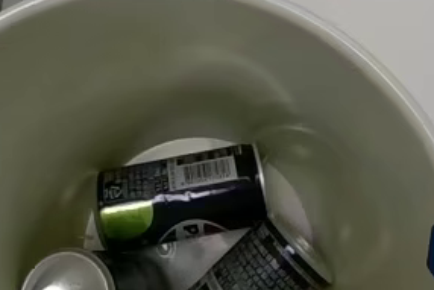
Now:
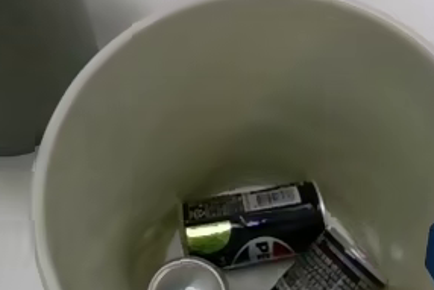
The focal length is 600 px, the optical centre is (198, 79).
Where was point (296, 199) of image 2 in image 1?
[232, 175]
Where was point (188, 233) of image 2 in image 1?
[103, 215]
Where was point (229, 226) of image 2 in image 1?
[152, 207]
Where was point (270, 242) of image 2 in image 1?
[201, 224]
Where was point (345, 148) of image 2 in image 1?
[288, 130]
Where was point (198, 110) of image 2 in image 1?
[93, 95]
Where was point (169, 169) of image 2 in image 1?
[71, 150]
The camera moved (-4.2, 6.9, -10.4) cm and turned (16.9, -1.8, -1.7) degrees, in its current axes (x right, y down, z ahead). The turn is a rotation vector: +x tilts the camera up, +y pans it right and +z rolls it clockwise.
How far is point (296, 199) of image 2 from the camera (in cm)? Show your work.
Match in image 1: (232, 175)
Lens distortion: small
With the camera's turn undone = (232, 175) rotated by (-16.9, 1.8, 1.7) degrees = (249, 373)
Shift in y = 373 − 199 = 174 px
Pixels from centre = 373 − 79 = 294 px
Depth = (focal length × move down − pixels from centre × move ahead) / shift = (600 × 6.9 − 294 × (-10.4)) / 174 = (4140 − (-3057.6)) / 174 = 7197.6 / 174 = 41.4 cm
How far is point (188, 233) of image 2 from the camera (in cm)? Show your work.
Match in image 1: (103, 215)
Lens distortion: small
With the camera's turn undone = (103, 215) rotated by (-16.9, 1.8, 1.7) degrees = (105, 416)
Shift in y = 416 − 233 = 183 px
Pixels from centre = 416 − 79 = 337 px
Depth = (focal length × move down − pixels from centre × move ahead) / shift = (600 × 6.9 − 337 × (-10.4)) / 183 = (4140 − (-3504.8)) / 183 = 7644.8 / 183 = 41.8 cm
